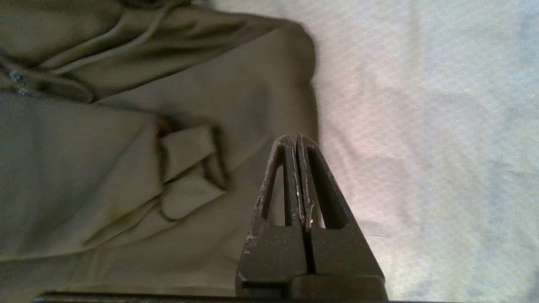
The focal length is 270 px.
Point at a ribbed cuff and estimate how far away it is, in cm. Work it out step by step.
Location: (185, 147)
Opposite edges: (176, 131), (192, 166)
Span in the image = √((192 − 176)² + (166 − 131)²) = 38 px
True span ≈ 3.3 cm
Distance from the camera = focal length × true span ÷ span in the image = 270 × 3.3 ÷ 38 = 23.4 cm
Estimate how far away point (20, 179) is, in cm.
26.9
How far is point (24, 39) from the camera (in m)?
0.223
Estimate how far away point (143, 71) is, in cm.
25.2
